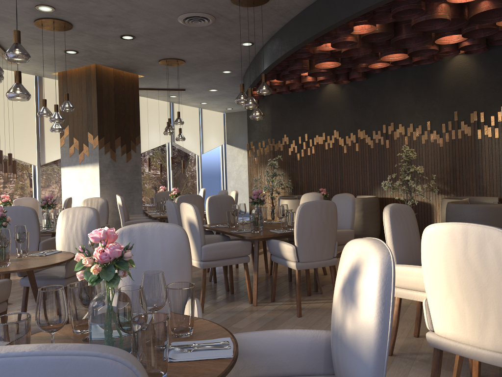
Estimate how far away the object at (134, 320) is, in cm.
129.0
